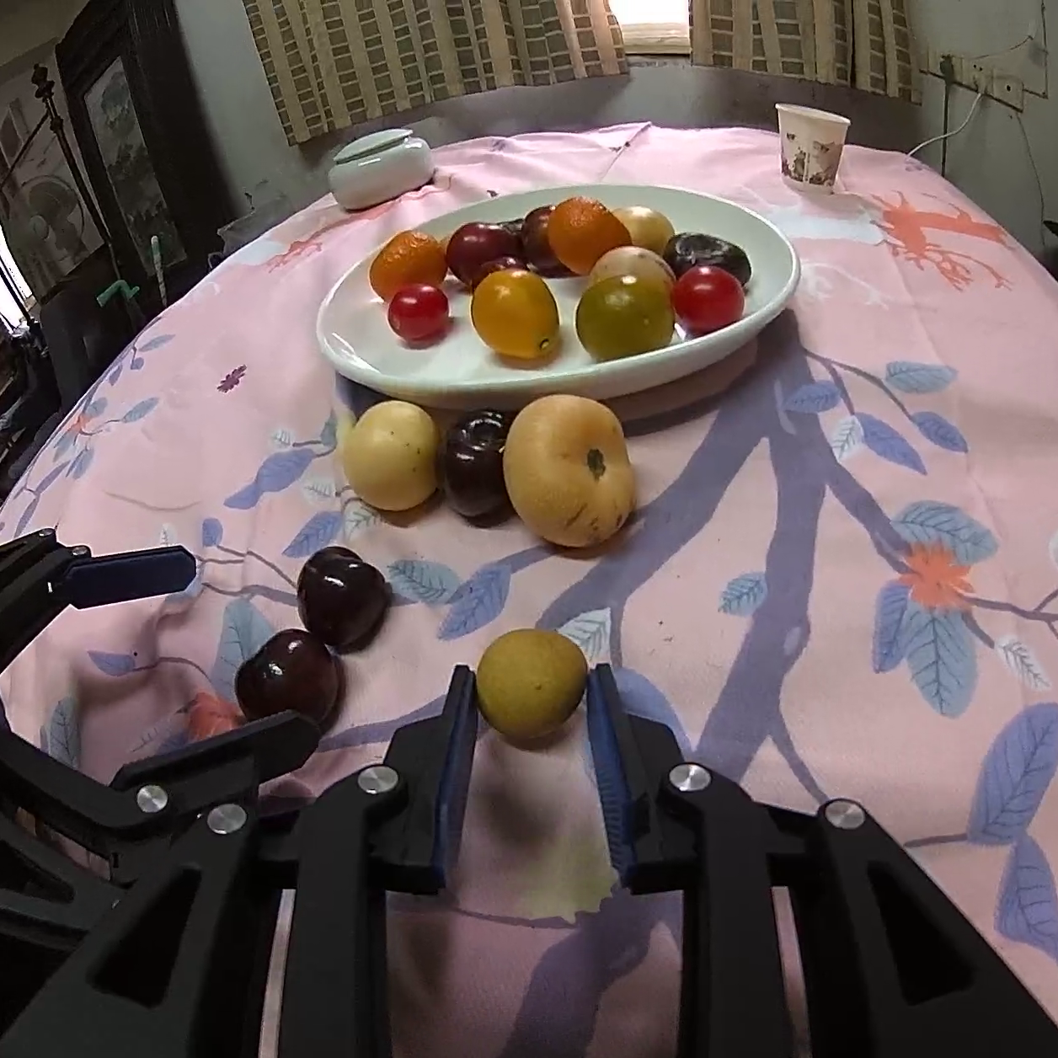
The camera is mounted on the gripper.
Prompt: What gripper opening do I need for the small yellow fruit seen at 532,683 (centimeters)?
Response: 2.5cm

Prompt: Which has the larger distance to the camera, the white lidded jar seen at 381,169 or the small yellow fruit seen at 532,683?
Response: the white lidded jar

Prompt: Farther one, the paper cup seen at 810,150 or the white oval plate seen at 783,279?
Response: the paper cup

